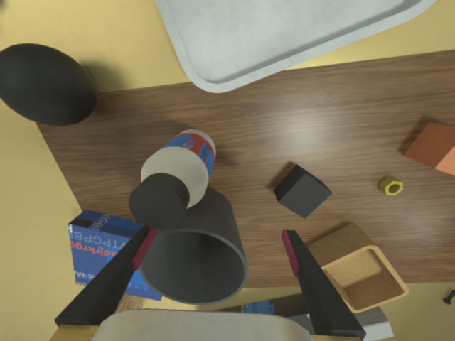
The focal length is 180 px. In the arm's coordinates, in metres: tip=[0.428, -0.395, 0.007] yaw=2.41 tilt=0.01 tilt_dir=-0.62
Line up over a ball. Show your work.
Ball: at (45, 85)
Spot straight below the gripper: (225, 175)
Offset right in the picture ~ -0.116 m
Offset up in the picture ~ 0.086 m
Picture right, in the arm's axes = (cos(yaw), sin(yaw)) = (cos(2.41), sin(2.41)) = (-0.744, 0.668)
Picture up, in the arm's axes = (-sin(yaw), cos(yaw)) = (-0.668, -0.744)
Move = offset right * picture right + offset up * picture up = -0.116 * (-0.744, 0.668) + 0.086 * (-0.668, -0.744) = (0.029, -0.141) m
Target = tip + move = (0.428, -0.395) + (0.029, -0.141) = (0.457, -0.536) m
Distance to move = sqrt(0.029**2 + (-0.141)**2) = 0.144 m
Lined up already (within 0.02 m)? 0.144 >= 0.02, so no
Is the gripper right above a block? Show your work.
Block: at (301, 192)
Spot straight below the gripper: (225, 175)
Offset right in the picture ~ 0.074 m
Offset up in the picture ~ -0.003 m
Picture right, in the arm's axes = (cos(yaw), sin(yaw)) = (cos(2.41), sin(2.41)) = (-0.744, 0.668)
Picture up, in the arm's axes = (-sin(yaw), cos(yaw)) = (-0.668, -0.744)
Move = offset right * picture right + offset up * picture up = 0.074 * (-0.744, 0.668) + (-0.003) * (-0.668, -0.744) = (-0.053, 0.052) m
Target = tip + move = (0.428, -0.395) + (-0.053, 0.052) = (0.375, -0.343) m
Distance to move = sqrt((-0.053)**2 + 0.052**2) = 0.074 m
Lined up (within 0.02 m)? 0.074 >= 0.02, so no
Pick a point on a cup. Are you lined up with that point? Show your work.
Cup: at (198, 255)
Spot straight below the gripper: (225, 175)
Offset right in the picture ~ -0.026 m
Offset up in the picture ~ -0.081 m
Picture right, in the arm's axes = (cos(yaw), sin(yaw)) = (cos(2.41), sin(2.41)) = (-0.744, 0.668)
Picture up, in the arm's axes = (-sin(yaw), cos(yaw)) = (-0.668, -0.744)
Move = offset right * picture right + offset up * picture up = -0.026 * (-0.744, 0.668) + (-0.081) * (-0.668, -0.744) = (0.073, 0.043) m
Target = tip + move = (0.428, -0.395) + (0.073, 0.043) = (0.501, -0.352) m
Distance to move = sqrt(0.073**2 + 0.043**2) = 0.085 m
Lined up (within 0.02 m)? 0.085 >= 0.02, so no
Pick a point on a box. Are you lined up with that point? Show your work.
Box: at (101, 246)
Spot straight below the gripper: (225, 175)
Offset right in the picture ~ -0.140 m
Offset up in the picture ~ -0.082 m
Picture right, in the arm's axes = (cos(yaw), sin(yaw)) = (cos(2.41), sin(2.41)) = (-0.744, 0.668)
Picture up, in the arm's axes = (-sin(yaw), cos(yaw)) = (-0.668, -0.744)
Move = offset right * picture right + offset up * picture up = -0.140 * (-0.744, 0.668) + (-0.082) * (-0.668, -0.744) = (0.159, -0.033) m
Target = tip + move = (0.428, -0.395) + (0.159, -0.033) = (0.587, -0.428) m
Distance to move = sqrt(0.159**2 + (-0.033)**2) = 0.162 m
Lined up (within 0.02 m)? 0.162 >= 0.02, so no
